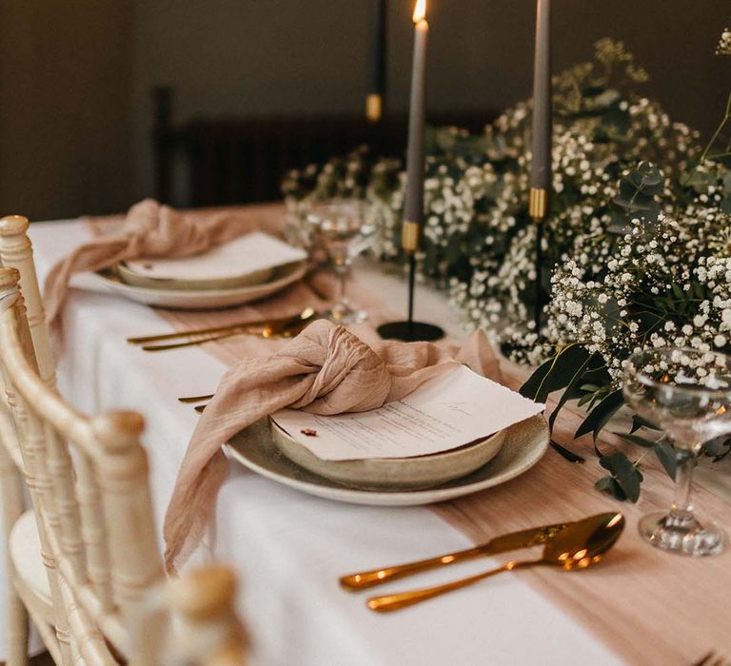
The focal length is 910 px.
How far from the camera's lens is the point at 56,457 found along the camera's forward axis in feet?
2.62

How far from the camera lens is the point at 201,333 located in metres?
1.38

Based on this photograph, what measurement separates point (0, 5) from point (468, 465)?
8.49 feet

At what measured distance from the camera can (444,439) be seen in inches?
37.1

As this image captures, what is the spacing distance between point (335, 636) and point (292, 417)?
1.03ft

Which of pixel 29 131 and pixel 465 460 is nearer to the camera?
pixel 465 460

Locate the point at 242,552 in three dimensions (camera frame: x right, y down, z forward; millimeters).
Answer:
(-119, 212, 878)

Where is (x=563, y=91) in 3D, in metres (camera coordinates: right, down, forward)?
(0.49, -0.60, 2.24)

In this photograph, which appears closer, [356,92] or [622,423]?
[622,423]

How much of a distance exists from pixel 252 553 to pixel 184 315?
69 cm

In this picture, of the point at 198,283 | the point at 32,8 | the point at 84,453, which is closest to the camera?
the point at 84,453

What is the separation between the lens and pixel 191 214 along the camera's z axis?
80.2 inches

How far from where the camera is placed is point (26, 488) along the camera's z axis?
154cm

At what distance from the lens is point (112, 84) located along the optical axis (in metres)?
3.07

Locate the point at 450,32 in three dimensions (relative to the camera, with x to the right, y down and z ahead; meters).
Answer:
(0.31, -1.09, 3.28)

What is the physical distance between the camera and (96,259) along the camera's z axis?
5.07 ft

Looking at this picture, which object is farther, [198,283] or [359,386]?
[198,283]

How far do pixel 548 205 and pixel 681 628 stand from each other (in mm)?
688

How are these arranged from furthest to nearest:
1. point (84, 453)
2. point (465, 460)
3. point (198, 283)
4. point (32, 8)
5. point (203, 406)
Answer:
point (32, 8) > point (198, 283) > point (203, 406) > point (465, 460) > point (84, 453)

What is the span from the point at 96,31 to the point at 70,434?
2.64m

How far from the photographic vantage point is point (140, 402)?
1191 mm

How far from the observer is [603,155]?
1.60 m

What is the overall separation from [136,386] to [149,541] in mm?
595
